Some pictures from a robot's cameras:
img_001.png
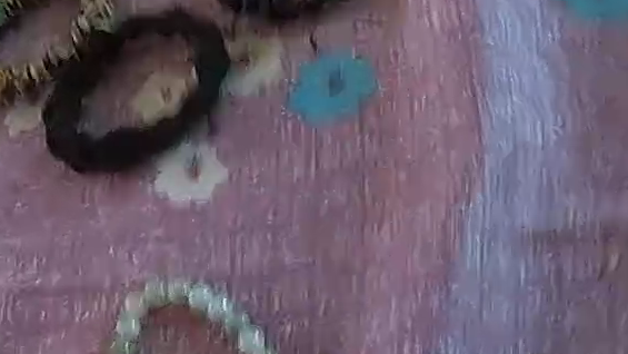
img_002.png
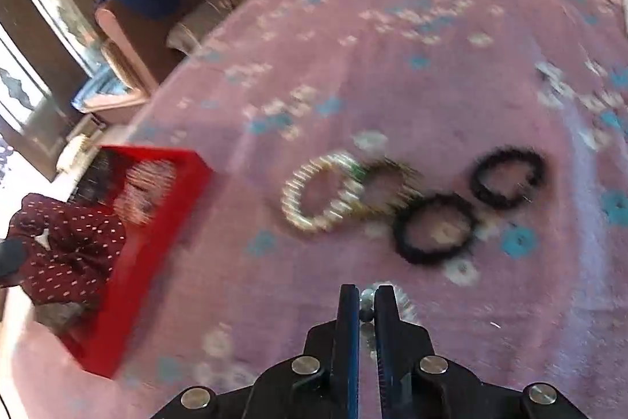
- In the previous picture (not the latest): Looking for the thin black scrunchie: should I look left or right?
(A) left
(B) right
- A
